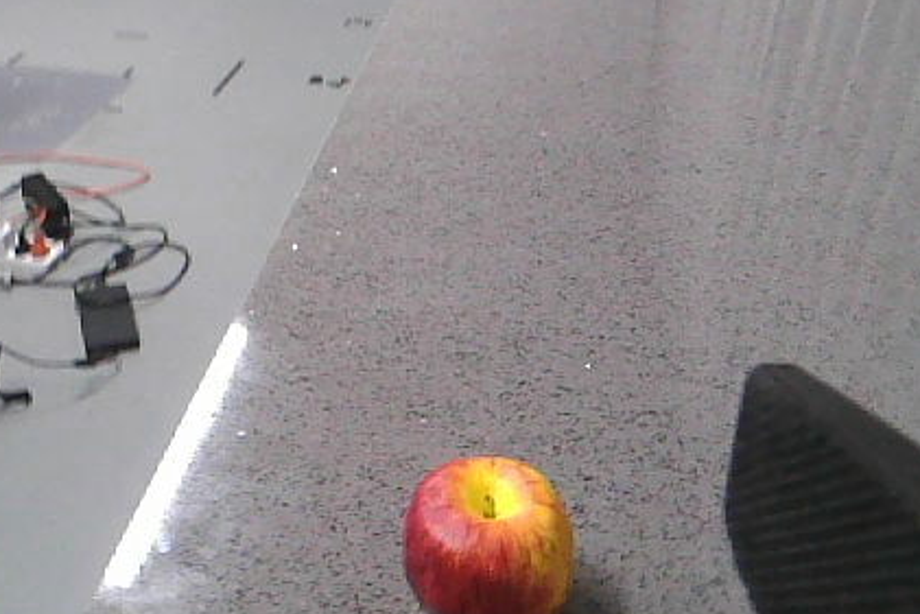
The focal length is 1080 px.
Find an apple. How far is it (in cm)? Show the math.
Pixel: (488, 547)
Edge pixels: (405, 552), (575, 552)
Apparent size = 575 - 405 = 170 px
Real size ~ 6.9 cm
Depth = focal length * real size / apparent size = 1080 * 6.9 / 170 = 43.8 cm
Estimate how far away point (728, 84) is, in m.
1.013
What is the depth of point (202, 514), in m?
0.529
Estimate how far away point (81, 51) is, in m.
3.479
